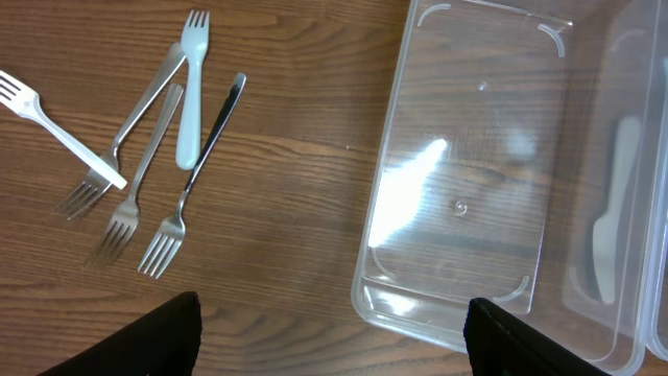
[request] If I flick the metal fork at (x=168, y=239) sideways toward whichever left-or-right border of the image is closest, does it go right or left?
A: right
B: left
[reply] B
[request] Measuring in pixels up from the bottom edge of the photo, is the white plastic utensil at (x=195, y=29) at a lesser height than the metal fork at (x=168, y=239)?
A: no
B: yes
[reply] A
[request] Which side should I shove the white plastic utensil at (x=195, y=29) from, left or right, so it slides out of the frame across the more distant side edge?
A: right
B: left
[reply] B
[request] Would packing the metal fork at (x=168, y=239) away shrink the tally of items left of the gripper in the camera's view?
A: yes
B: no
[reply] A
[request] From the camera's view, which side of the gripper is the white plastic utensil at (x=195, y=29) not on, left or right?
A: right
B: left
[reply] A
